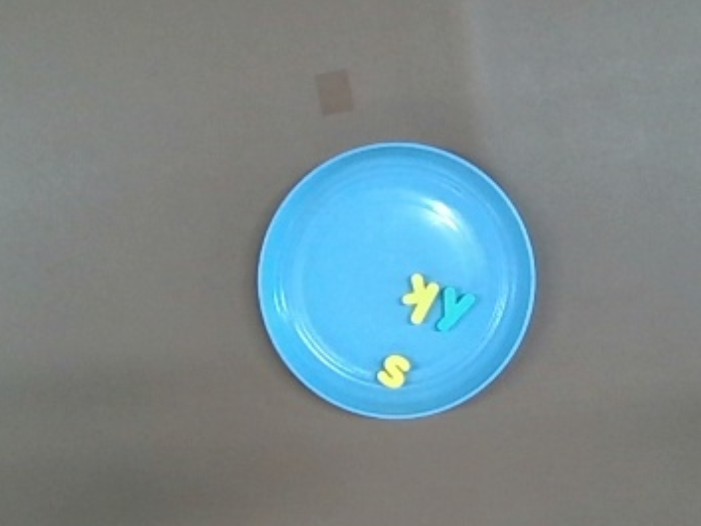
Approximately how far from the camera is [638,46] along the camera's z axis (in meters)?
0.559

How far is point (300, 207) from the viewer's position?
0.553 metres

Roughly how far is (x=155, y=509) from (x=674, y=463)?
400 mm

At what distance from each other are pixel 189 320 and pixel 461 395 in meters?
0.210

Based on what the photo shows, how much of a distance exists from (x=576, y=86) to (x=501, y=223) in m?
0.115

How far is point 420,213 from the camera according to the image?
1.845 feet

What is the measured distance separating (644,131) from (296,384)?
12.45 inches

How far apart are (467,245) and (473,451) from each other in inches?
6.20

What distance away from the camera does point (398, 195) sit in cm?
56.1

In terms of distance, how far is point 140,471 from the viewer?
0.587 m

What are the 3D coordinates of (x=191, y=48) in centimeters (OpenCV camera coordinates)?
(-11.5, -15.6, 56.9)

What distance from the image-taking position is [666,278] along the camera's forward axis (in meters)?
0.567

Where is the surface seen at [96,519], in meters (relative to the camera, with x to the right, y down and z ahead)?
(-0.198, 0.200, 0.590)

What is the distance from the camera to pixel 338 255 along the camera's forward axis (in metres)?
0.566

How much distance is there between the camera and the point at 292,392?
1.903ft

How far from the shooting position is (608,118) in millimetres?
563

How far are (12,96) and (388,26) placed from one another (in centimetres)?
28.1

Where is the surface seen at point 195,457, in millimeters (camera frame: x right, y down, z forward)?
(-119, 150, 585)
